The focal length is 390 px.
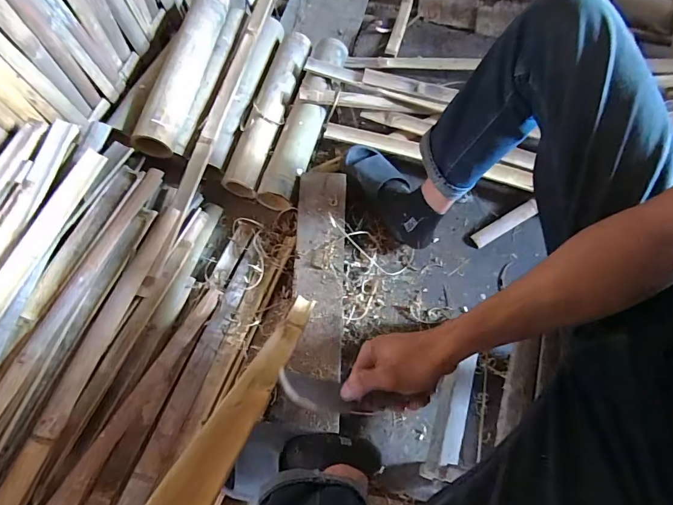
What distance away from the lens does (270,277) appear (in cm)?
87.2

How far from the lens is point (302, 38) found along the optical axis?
3.459 feet

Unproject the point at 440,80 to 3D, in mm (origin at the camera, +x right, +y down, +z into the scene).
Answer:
(297, -493, 1091)

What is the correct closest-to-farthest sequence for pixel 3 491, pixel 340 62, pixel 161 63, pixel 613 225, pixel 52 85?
pixel 613 225, pixel 3 491, pixel 52 85, pixel 161 63, pixel 340 62

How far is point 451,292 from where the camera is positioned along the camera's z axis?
90.1cm

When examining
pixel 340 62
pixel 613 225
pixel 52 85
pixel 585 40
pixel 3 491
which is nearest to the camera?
pixel 613 225

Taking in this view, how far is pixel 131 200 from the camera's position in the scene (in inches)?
31.02

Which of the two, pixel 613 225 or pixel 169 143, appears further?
pixel 169 143

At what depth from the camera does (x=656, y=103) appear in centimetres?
46.3

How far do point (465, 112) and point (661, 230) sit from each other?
39.2 cm

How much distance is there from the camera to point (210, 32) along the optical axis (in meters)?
1.011

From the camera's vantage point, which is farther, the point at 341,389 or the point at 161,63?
the point at 161,63

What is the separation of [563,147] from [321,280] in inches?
19.74

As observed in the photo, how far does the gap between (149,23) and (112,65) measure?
7.09 inches

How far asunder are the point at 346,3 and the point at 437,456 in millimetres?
1288

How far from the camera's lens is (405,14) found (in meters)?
1.164

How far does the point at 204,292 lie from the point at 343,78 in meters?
0.639

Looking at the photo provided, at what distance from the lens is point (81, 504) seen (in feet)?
2.251

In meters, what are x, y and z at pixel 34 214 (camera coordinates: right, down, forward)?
(-0.543, -0.071, 0.688)

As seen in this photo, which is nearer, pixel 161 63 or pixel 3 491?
pixel 3 491

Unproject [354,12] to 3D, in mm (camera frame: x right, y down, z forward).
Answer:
(56, -767, 1200)

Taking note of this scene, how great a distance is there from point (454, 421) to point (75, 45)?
42.43 inches

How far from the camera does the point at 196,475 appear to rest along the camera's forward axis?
11.18 inches
